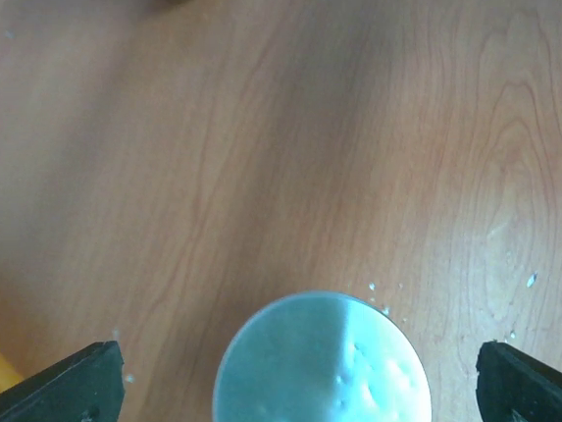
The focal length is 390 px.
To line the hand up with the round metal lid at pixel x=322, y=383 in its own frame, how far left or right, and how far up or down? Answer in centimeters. right 0.8 centimeters, down 4.2 centimeters
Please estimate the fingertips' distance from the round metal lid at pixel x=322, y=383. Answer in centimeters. 5.5 centimeters
